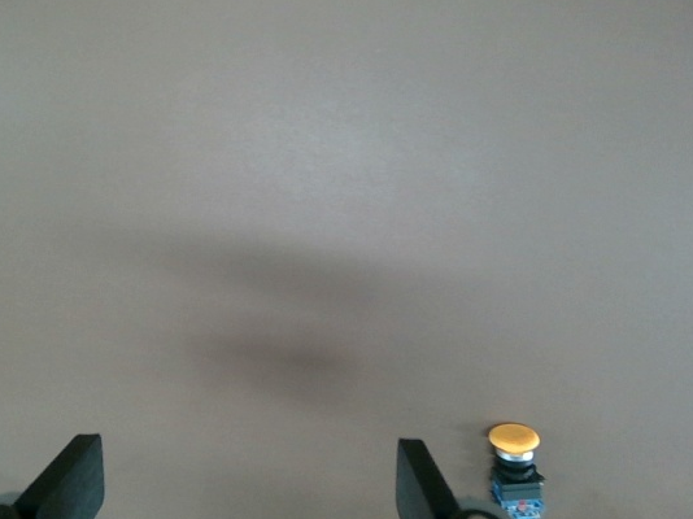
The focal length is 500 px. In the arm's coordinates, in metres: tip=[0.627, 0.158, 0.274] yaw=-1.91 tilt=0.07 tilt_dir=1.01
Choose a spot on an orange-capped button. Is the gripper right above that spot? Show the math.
Orange-capped button: pixel (515, 471)
Spot straight below the gripper: (294, 304)
Offset right in the picture: about 0.186 m
Offset up in the picture: about -0.140 m
Picture right, in the arm's axes = (cos(yaw), sin(yaw)) = (cos(-1.91), sin(-1.91)) = (-0.333, -0.943)
Picture up, in the arm's axes = (-sin(yaw), cos(yaw)) = (0.943, -0.333)
Move = offset right * picture right + offset up * picture up = 0.186 * (-0.333, -0.943) + (-0.140) * (0.943, -0.333) = (-0.194, -0.129) m
Goal = tip + move = (0.627, 0.158) + (-0.194, -0.129) = (0.433, 0.029) m
Length of the move = sqrt((-0.194)^2 + (-0.129)^2) = 0.233 m
Lined up (within 0.02 m)? 0.233 >= 0.02, so no
